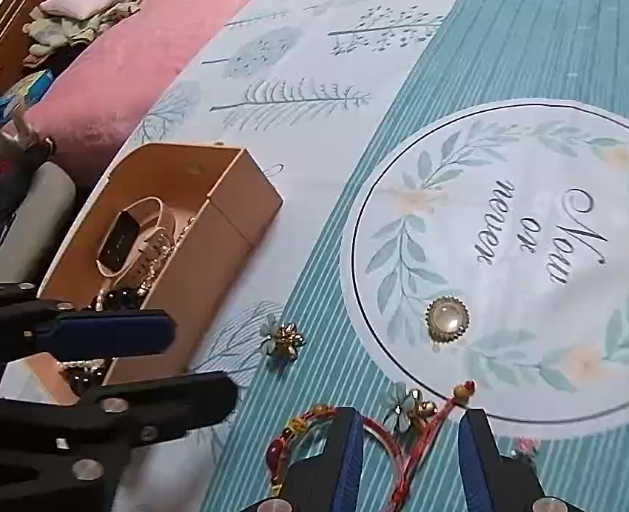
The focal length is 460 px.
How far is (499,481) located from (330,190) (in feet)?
0.712

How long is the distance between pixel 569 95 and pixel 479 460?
9.89 inches

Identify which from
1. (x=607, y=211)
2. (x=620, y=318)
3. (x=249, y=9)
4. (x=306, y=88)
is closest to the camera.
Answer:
(x=620, y=318)

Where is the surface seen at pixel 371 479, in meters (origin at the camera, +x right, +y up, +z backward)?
(0.022, -0.095, -0.177)

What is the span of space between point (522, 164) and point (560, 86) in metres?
0.080

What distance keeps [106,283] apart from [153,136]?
167mm

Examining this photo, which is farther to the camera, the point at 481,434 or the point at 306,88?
the point at 306,88

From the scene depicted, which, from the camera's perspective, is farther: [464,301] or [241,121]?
[241,121]

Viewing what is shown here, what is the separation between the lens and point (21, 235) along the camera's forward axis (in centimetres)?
93.9

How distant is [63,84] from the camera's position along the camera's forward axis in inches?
48.96

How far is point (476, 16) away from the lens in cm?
33.1

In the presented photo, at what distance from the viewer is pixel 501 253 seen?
0.683 ft

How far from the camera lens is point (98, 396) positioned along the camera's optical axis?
11.5 cm

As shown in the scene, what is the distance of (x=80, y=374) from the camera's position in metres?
0.270

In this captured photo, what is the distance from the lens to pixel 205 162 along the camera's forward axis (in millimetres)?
287

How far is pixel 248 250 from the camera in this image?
0.907ft

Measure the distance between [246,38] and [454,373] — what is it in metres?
0.435

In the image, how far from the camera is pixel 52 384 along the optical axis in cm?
25.7

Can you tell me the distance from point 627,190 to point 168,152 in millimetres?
290

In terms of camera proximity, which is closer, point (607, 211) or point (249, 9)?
point (607, 211)

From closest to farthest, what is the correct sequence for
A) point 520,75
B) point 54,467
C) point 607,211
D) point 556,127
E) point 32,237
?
1. point 54,467
2. point 607,211
3. point 556,127
4. point 520,75
5. point 32,237

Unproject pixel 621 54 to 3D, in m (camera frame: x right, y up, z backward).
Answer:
(0.209, 0.156, -0.250)

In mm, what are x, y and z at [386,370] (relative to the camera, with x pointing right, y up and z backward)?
(33, -52, -202)
